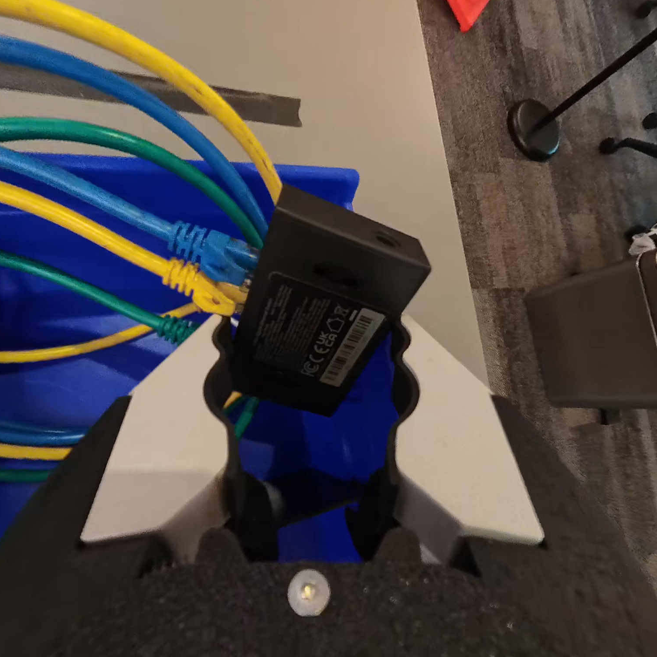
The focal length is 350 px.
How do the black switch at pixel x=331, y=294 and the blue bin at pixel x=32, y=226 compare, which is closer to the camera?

black switch

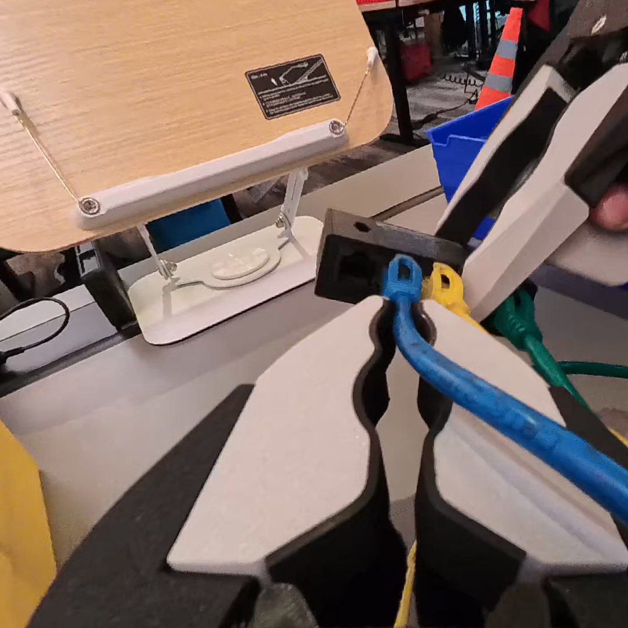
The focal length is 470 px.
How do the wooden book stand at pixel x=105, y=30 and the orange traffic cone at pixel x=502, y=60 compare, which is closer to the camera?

wooden book stand

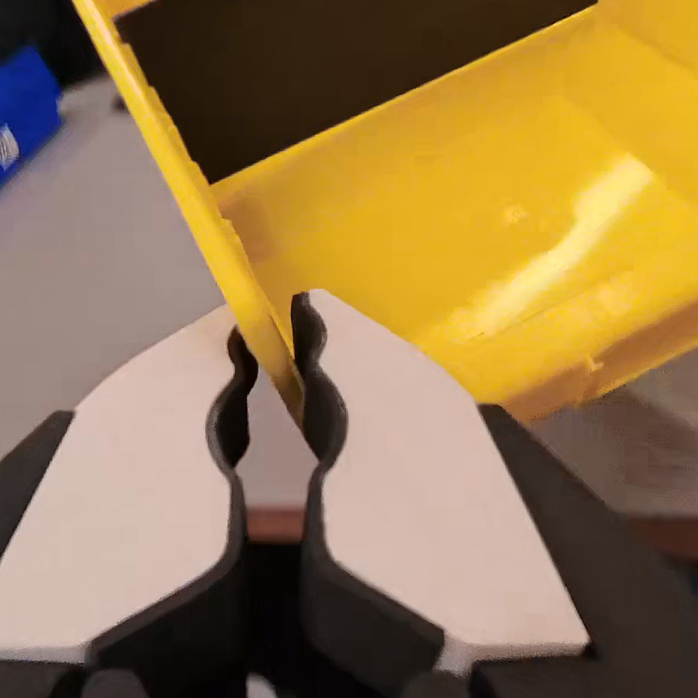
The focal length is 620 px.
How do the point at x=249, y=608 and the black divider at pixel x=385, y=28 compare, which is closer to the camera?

black divider at pixel x=385, y=28

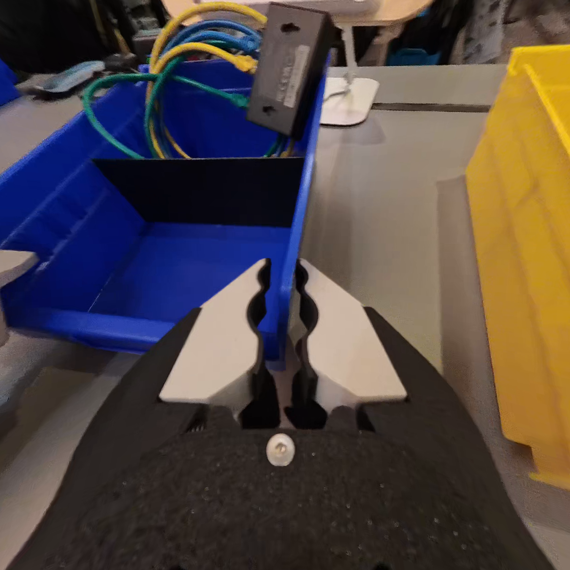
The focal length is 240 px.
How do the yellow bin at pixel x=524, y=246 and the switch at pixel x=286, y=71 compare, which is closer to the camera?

yellow bin

